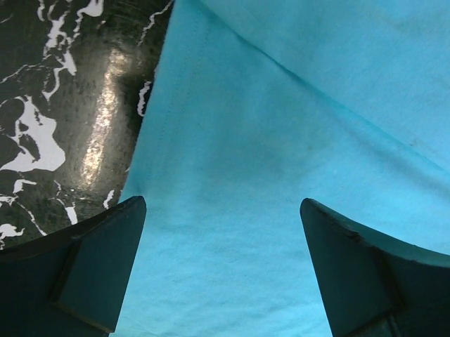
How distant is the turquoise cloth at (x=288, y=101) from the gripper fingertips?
6.7 centimeters

